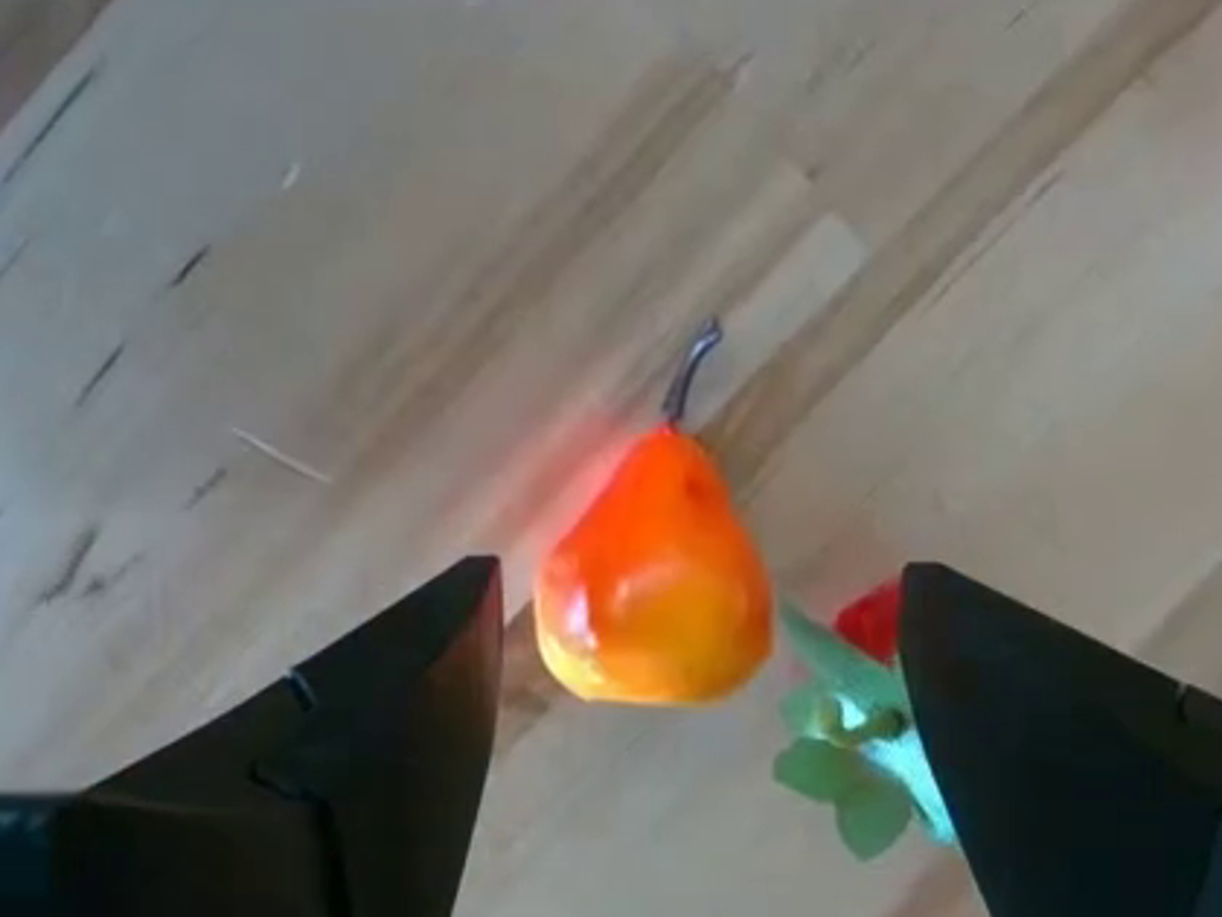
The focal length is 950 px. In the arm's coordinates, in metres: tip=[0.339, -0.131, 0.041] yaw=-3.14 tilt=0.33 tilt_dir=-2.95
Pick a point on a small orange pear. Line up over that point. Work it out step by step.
Small orange pear: at (653, 583)
Going straight down, the gripper lands at: (698, 611)
Error right in the image ≈ -0.005 m
Error up in the image ≈ 0.003 m
Image right, in the arm's axes = (cos(yaw), sin(yaw)) = (cos(-3.14), sin(-3.14)) = (-1.000, -0.002)
Image up, in the arm's axes = (-sin(yaw), cos(yaw)) = (0.002, -1.000)
Move = error right · image right + error up · image up = -0.005 · (-1.000, -0.002) + 0.003 · (0.002, -1.000) = (0.005, -0.003) m
New position = tip + move = (0.339, -0.131) + (0.005, -0.003) = (0.344, -0.134) m
Length of the move = √(0.005² + (-0.003)²) = 0.006 m
Lined up before moving (within 0.02 m)? 0.006 < 0.02, so yes
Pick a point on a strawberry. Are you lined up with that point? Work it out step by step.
Strawberry: at (859, 679)
Going straight down, the gripper lands at: (698, 611)
Error right in the image ≈ 0.032 m
Error up in the image ≈ -0.023 m
Image right, in the arm's axes = (cos(yaw), sin(yaw)) = (cos(-3.14), sin(-3.14)) = (-1.000, -0.002)
Image up, in the arm's axes = (-sin(yaw), cos(yaw)) = (0.002, -1.000)
Move = error right · image right + error up · image up = 0.032 · (-1.000, -0.002) + (-0.023) · (0.002, -1.000) = (-0.032, 0.023) m
New position = tip + move = (0.339, -0.131) + (-0.032, 0.023) = (0.307, -0.108) m
Length of the move = √((-0.032)² + 0.023²) = 0.039 m
Lined up (within 0.02 m)? 0.039 ≥ 0.02, so no
